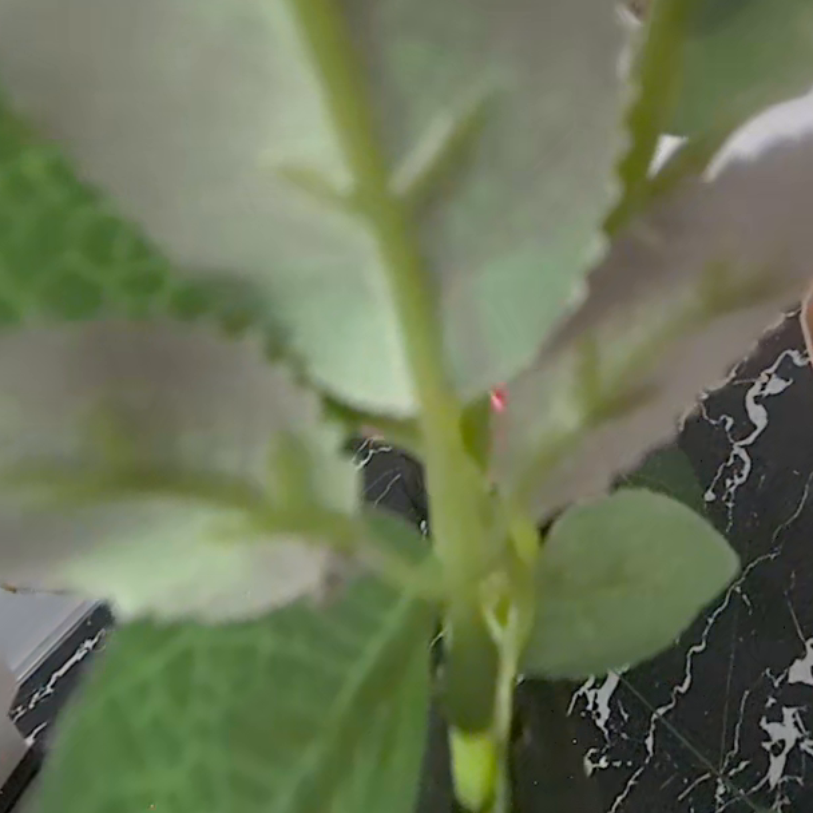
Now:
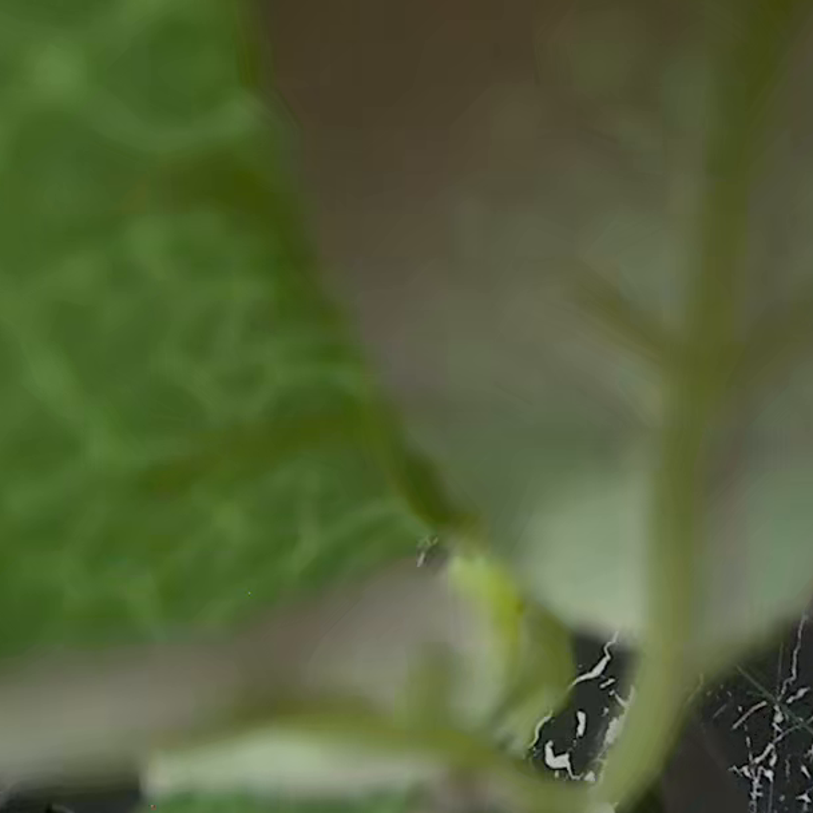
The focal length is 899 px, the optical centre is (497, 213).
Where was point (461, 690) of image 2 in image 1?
moved
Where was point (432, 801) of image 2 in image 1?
moved
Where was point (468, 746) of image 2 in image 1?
moved
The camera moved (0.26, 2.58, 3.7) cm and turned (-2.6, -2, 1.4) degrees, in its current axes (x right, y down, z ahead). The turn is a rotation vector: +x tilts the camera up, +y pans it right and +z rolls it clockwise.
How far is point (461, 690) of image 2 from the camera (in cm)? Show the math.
Same point in image 1: it moved, so can't triangulate
Depth by eye ≈ 8.1 cm
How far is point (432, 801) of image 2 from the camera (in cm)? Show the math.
Same point in image 1: it moved, so can't triangulate
Depth by eye ≈ 7.7 cm
